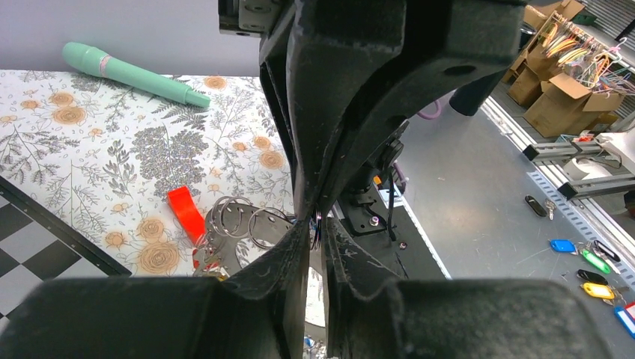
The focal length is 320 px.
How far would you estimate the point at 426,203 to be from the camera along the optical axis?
21.20 inches

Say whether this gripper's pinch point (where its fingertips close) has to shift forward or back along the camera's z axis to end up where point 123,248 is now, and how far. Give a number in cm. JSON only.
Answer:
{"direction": "forward", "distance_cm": 21.8}

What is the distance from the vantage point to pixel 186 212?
15.85 inches

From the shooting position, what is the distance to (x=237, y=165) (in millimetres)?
492

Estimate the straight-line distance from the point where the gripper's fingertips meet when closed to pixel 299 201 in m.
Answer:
0.012

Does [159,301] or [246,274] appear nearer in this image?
[159,301]

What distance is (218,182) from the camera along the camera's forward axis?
18.20 inches

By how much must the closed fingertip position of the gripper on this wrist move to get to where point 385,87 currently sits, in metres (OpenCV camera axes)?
(0.020, -0.045, -0.061)

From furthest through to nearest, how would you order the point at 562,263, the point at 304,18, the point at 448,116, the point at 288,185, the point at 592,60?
1. the point at 592,60
2. the point at 448,116
3. the point at 562,263
4. the point at 288,185
5. the point at 304,18

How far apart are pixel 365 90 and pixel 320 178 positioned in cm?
4.5

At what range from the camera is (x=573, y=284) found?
0.507m

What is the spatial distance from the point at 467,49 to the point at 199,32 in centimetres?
62.0

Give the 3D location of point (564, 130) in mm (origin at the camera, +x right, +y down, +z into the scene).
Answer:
(1972, -422, 2561)

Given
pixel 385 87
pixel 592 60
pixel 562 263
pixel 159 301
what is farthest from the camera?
pixel 592 60

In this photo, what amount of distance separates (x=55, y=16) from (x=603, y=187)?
1.074 metres

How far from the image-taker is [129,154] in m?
0.453

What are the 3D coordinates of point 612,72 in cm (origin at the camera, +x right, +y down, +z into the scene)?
(242.7, -91.8, 264.0)

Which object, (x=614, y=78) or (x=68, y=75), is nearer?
(x=68, y=75)

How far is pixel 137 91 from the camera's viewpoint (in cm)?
54.0

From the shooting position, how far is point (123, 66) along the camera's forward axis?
0.521 meters

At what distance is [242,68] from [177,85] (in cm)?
16.7

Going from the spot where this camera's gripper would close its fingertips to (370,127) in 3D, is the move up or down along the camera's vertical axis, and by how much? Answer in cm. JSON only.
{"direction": "up", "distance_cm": 3.7}

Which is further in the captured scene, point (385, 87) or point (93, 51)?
point (93, 51)

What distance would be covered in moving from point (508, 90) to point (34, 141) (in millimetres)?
3502

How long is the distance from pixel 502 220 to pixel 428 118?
0.270 meters

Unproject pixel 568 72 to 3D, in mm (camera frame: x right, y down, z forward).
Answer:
(1949, -866, 2484)

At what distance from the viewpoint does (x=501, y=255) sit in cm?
50.6
